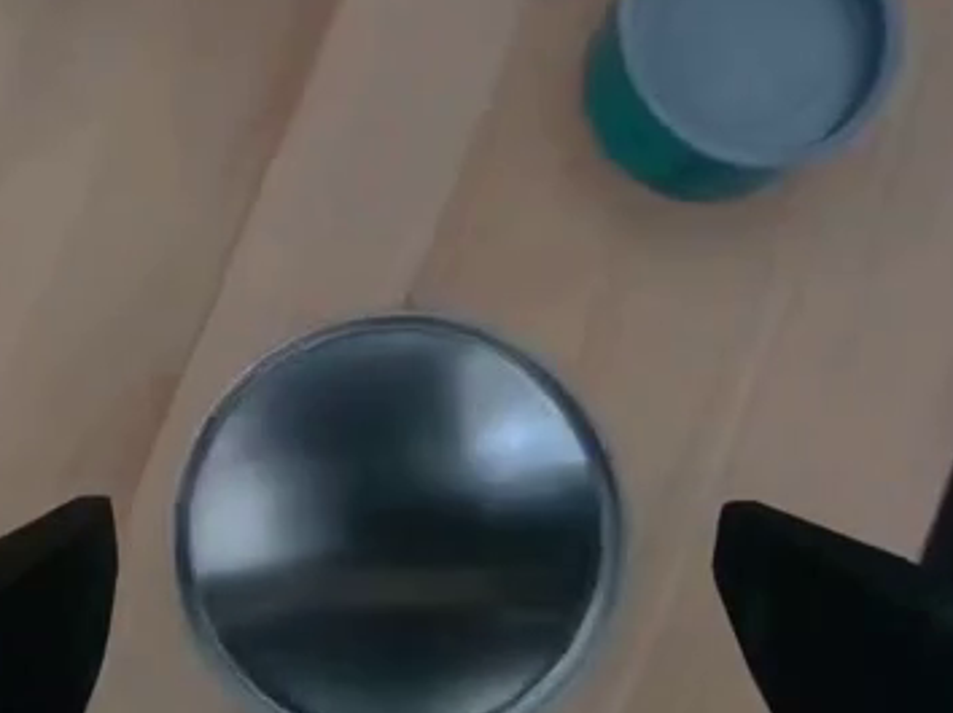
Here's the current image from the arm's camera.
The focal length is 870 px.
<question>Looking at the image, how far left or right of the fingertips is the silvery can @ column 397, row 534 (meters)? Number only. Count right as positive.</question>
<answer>-0.004</answer>
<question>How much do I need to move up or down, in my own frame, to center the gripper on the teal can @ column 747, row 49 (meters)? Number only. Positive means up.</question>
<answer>0.062</answer>
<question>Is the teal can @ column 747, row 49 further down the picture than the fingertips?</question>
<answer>no</answer>
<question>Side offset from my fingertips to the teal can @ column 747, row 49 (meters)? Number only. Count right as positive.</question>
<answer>0.083</answer>
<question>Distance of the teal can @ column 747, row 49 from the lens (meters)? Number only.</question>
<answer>0.206</answer>
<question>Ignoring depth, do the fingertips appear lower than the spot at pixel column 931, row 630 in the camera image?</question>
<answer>no</answer>
